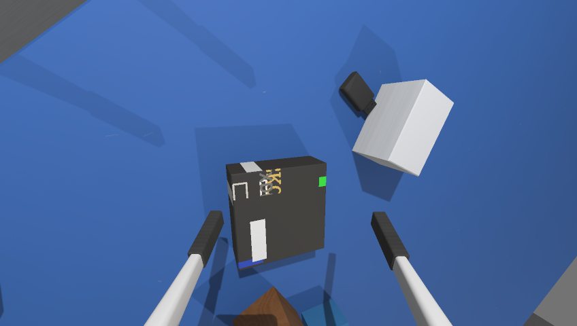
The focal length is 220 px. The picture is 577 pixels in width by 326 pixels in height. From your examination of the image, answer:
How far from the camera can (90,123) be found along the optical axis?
0.467ft

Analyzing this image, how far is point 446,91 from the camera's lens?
250mm

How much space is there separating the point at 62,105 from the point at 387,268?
346 millimetres

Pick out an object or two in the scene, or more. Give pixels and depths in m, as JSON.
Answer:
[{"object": "box", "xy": [276, 208], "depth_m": 0.171}, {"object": "block", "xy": [403, 125], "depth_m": 0.177}, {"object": "plug", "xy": [358, 93], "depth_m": 0.199}]

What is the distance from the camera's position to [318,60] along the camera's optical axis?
0.188m

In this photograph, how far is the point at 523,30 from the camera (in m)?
0.275

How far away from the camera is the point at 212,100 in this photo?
165 millimetres

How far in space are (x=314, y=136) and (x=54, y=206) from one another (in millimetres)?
192

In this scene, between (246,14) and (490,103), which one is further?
(490,103)

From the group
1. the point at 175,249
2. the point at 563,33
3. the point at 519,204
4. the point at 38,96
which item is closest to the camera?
the point at 38,96

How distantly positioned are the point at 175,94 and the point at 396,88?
0.589 feet

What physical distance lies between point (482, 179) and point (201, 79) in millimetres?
380

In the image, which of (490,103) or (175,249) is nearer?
(175,249)

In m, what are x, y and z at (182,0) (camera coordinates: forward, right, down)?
(0.145, -0.069, -0.105)

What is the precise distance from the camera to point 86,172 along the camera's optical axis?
14.7 cm

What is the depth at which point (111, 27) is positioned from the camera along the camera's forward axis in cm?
13.6

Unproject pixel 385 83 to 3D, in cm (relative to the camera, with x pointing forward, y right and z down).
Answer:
(21.8, 9.4, -7.8)

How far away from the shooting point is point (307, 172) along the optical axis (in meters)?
0.173
